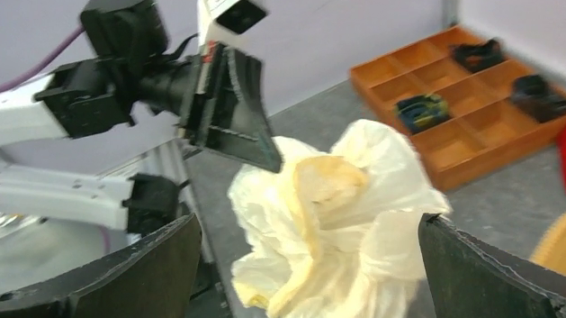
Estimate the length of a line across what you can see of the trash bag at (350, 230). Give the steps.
Physical span ≈ 21.1 cm
Edges: (242, 303), (428, 179)
Apparent span = √((428 − 242)² + (303 − 179)²) = 224 px
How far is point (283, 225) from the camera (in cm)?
33.1
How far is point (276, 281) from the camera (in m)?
0.37
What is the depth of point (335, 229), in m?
0.33
